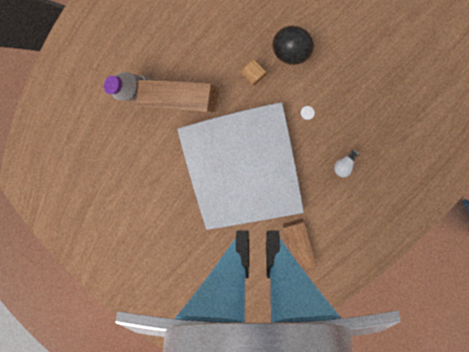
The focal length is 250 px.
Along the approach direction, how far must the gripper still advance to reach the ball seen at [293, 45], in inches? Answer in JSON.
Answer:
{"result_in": 12.1}
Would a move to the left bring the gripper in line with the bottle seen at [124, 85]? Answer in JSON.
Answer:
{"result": true}
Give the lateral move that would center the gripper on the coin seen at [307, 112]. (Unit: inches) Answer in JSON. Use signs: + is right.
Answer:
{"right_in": 3.3}
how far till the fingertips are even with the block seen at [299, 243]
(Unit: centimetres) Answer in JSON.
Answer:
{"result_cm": 16.4}
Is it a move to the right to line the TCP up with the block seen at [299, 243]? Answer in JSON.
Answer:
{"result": true}
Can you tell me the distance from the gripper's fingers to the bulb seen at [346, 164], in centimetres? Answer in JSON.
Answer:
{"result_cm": 31.9}
